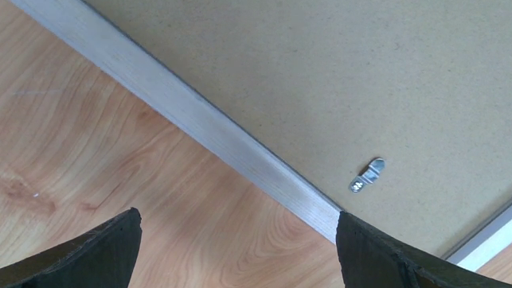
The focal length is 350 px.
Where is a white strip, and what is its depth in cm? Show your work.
Position in the image: (118, 56)
Opposite edges: (161, 114), (184, 83)
Apparent span = √((184 − 161)² + (114 − 83)²) = 39 px
Real span ≈ 1.6 cm
Depth = focal length × real span / apparent span = 350 × 1.6 / 39 = 14.4 cm
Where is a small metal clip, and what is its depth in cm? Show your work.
Position in the image: (369, 177)
Opposite edges: (352, 191), (383, 160)
Apparent span = √((383 − 352)² + (191 − 160)²) = 44 px
Real span ≈ 2.3 cm
Depth = focal length × real span / apparent span = 350 × 2.3 / 44 = 18.3 cm
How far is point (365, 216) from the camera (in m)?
0.20
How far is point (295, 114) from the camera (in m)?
0.17
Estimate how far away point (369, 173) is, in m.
0.18
